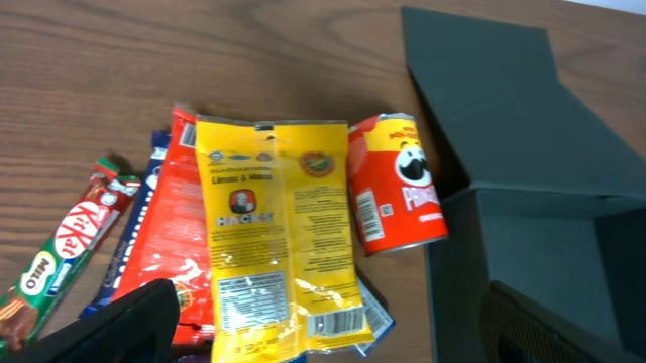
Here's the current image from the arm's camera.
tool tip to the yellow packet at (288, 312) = 13.0 cm
